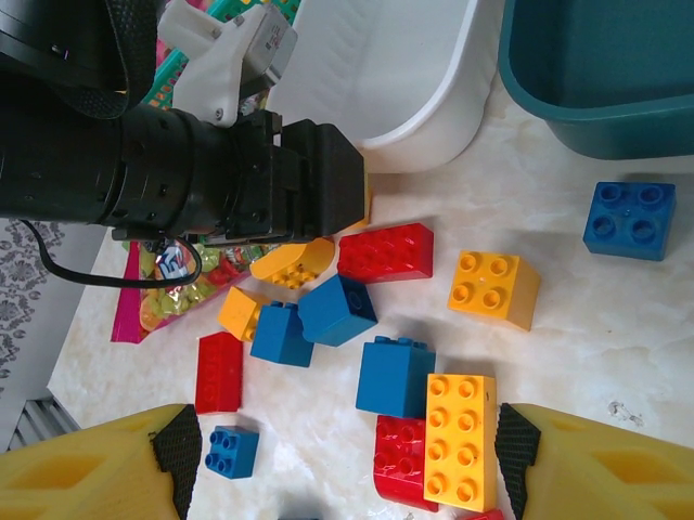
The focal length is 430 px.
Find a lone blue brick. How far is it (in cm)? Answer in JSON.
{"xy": [629, 217], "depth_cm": 19.6}
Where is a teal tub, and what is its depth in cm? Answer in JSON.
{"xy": [607, 65], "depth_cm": 23.8}
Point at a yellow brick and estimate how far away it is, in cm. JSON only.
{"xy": [461, 439], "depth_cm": 21.4}
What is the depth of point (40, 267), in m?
0.623
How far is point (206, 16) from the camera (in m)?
0.230
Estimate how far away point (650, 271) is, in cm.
20.1
